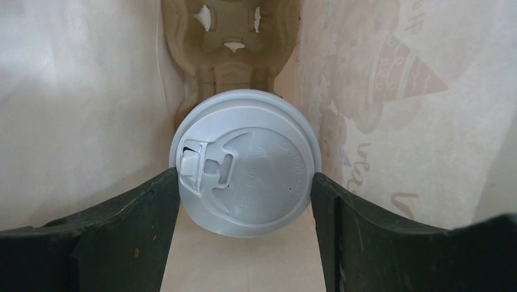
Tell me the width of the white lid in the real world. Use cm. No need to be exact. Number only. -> 8
